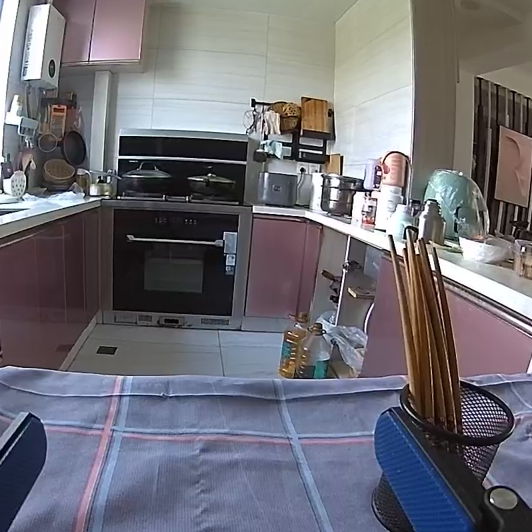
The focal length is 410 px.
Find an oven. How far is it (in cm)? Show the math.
Position in the image: (178, 259)
Edge pixels: (106, 261), (246, 268)
Size in the image = sqrt((246 - 106)**2 + (268 - 261)**2) = 140 px
Physical size ~ 86.4 cm
Distance = focal length * physical size / size in the image = 410 * 86.4 / 140 = 253.0 cm
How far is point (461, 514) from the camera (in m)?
0.062
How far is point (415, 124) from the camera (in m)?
1.637
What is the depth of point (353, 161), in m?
2.453
